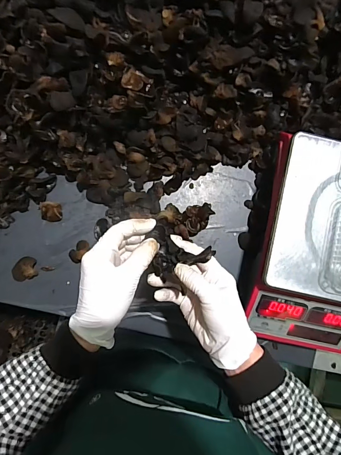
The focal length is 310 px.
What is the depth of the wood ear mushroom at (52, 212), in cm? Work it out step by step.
Edges: (39, 210), (62, 210)
Actual size ≈ 3.7 cm
Apparent size = 62 - 39 = 23 px
Distance = focal length × actual size / apparent size = 310 × 3.7 / 23 = 49.9 cm
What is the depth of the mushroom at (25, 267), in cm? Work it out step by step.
Edges: (11, 271), (38, 271)
Actual size ≈ 4.3 cm
Apparent size = 38 - 11 = 27 px
Distance = focal length × actual size / apparent size = 310 × 4.3 / 27 = 49.4 cm
